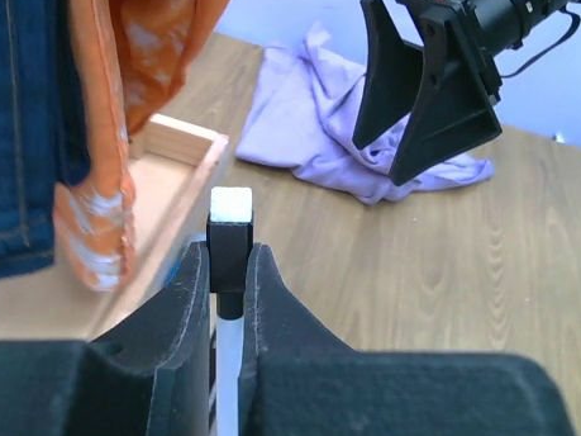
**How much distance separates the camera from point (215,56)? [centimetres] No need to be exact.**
about 75 cm

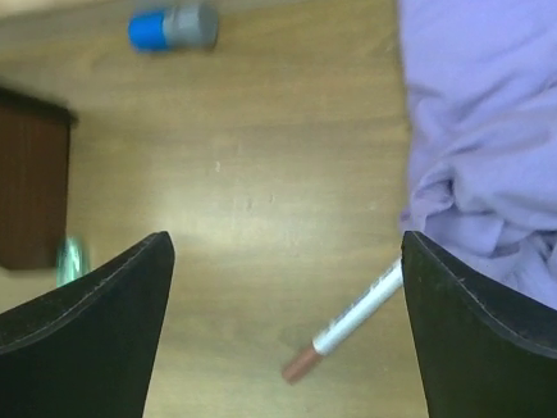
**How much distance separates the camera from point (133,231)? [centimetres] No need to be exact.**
about 40 cm

